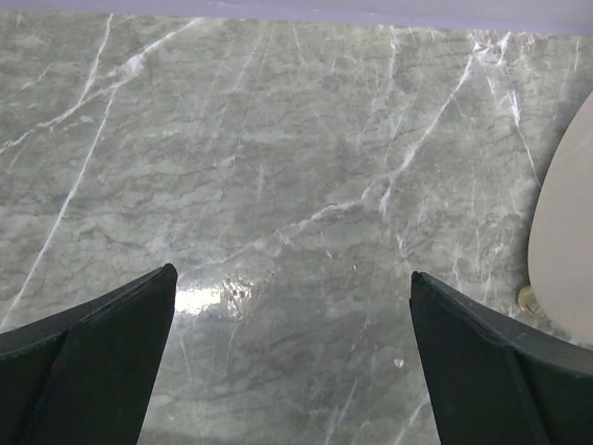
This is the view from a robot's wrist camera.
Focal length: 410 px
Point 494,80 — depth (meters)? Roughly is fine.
I'd estimate 0.34 metres.

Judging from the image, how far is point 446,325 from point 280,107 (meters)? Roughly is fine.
About 0.25 metres apart.

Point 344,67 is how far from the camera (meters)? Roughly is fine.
I'd estimate 0.33 metres.

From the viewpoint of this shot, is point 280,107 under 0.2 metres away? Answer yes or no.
no

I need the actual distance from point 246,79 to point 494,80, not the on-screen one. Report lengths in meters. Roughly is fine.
The distance is about 0.21 metres.

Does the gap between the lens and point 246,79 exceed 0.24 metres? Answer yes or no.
yes

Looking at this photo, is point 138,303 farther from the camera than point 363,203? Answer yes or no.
no

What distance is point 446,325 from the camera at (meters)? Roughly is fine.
0.11 metres, roughly.

